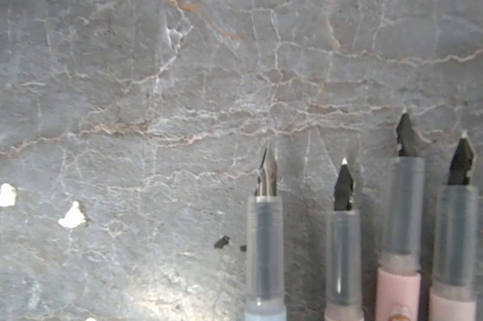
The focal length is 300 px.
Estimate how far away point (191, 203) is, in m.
0.11
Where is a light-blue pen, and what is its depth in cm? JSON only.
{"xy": [264, 302], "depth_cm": 9.2}
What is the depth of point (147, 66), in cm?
10.8
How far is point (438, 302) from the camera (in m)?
0.09
